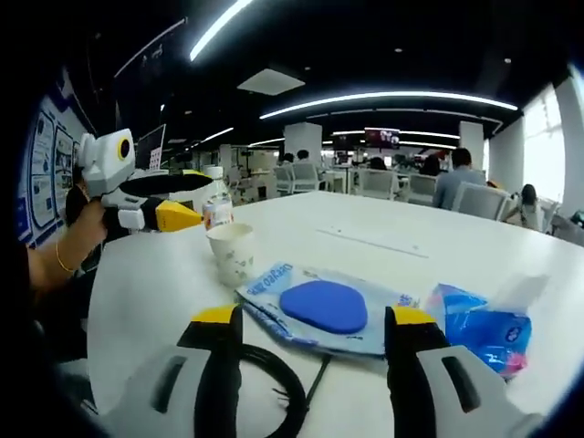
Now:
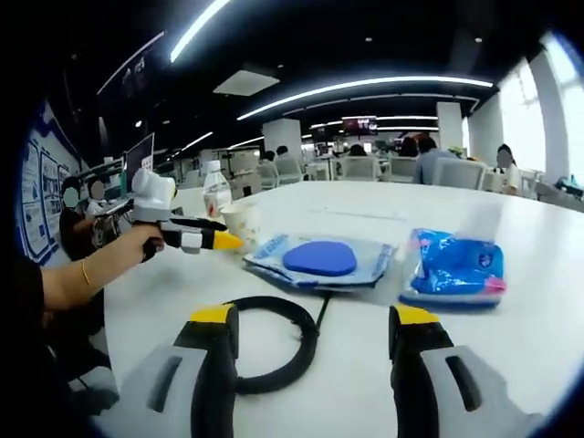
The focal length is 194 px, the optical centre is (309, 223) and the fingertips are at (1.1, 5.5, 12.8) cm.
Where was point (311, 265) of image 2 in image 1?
[313, 314]
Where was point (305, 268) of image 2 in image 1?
[305, 318]
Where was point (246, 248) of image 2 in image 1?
[236, 282]
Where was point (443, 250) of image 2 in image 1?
[470, 322]
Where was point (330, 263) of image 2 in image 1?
[336, 316]
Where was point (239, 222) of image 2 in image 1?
[226, 252]
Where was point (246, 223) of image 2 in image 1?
[235, 254]
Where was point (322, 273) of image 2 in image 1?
[324, 328]
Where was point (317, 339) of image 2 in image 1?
[306, 416]
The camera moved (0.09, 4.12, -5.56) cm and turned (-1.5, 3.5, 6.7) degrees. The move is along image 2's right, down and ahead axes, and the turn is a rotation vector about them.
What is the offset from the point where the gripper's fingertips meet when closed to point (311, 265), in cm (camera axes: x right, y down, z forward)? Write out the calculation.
Same point in image 1: (313, 314)
Lens distortion: too large to triangulate
Depth by eye ≈ 26.0 cm
Right of the camera = (x - centre x) · depth / focal length = (311 - 309) · 26.0 / 194 = 0.3 cm
Down from the camera = (y - centre y) · depth / focal length = (265 - 223) · 26.0 / 194 = 5.6 cm
Offset = (right, down, depth) - fingertips = (0.3, 5.6, 26.0) - (1.1, 5.5, 12.8) = (-0.8, 0.1, 13.2) cm
Between the fingers? no
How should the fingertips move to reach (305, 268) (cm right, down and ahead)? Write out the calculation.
Same point in image 1: (305, 318)
Lens distortion: too large to triangulate
Depth by eye ≈ 25.7 cm
Right of the camera ≈ -0.6 cm
Down from the camera ≈ 6.1 cm
Offset = (right, down, depth) - fingertips = (-0.6, 6.1, 25.7) - (1.1, 5.5, 12.8) = (-1.7, 0.6, 12.9) cm
Between the fingers? no
